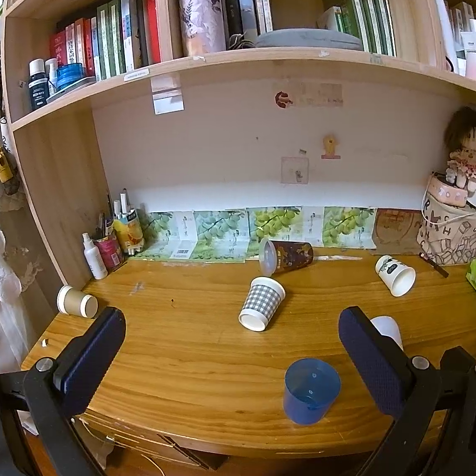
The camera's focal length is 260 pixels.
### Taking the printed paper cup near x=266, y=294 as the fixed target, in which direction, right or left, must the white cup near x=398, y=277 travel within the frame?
left

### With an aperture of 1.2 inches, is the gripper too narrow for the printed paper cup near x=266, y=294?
yes

